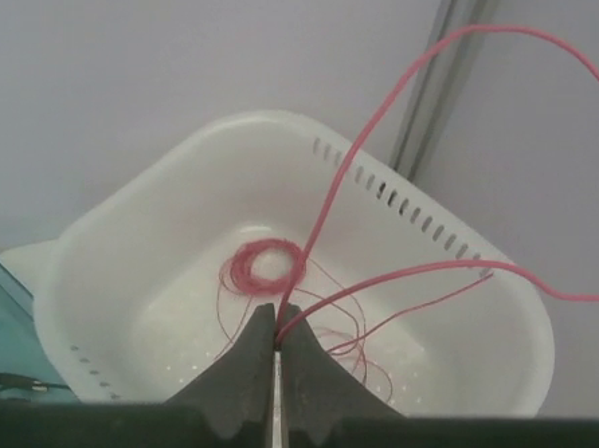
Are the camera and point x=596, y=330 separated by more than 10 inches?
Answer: Yes
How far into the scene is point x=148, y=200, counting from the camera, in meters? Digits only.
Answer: 0.453
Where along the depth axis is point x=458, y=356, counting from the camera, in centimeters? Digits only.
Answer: 47.0
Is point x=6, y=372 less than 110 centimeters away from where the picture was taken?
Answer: Yes
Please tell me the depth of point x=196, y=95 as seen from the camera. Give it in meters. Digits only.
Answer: 0.457
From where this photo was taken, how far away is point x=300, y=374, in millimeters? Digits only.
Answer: 92
